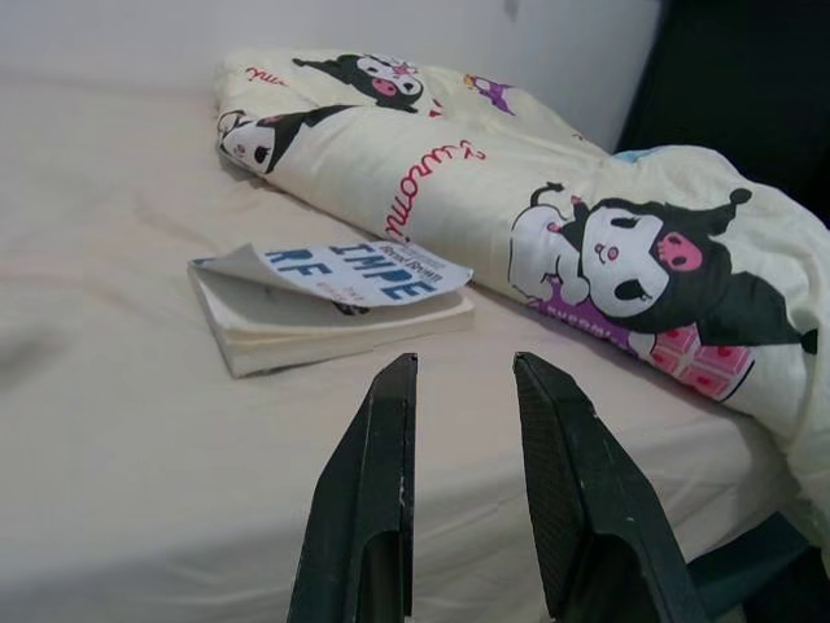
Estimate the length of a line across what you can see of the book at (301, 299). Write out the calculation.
Real size: about 20.3 cm
Opposite edges: (206, 319), (455, 268)
Apparent size = sqrt((455 - 206)^2 + (319 - 268)^2) = 254 px
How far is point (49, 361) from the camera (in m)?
0.329
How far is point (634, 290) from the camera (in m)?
0.415
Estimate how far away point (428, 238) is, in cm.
50.6
